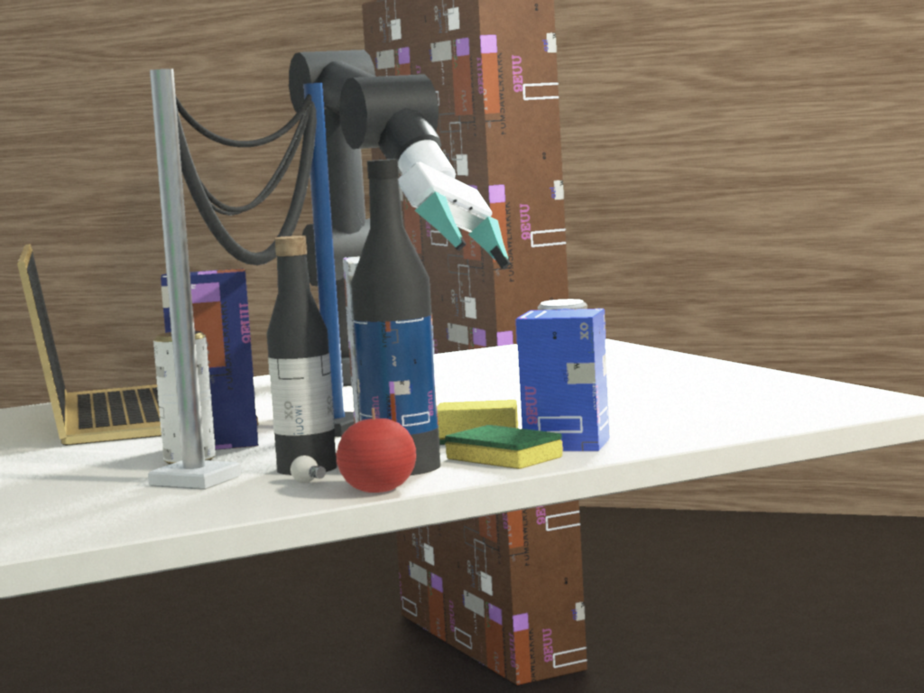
the box near (564, 376) distance to camera ... 165 cm
pixel (271, 301) depth (from camera) ... 559 cm
camera depth of the bottle near (394, 323) ... 157 cm
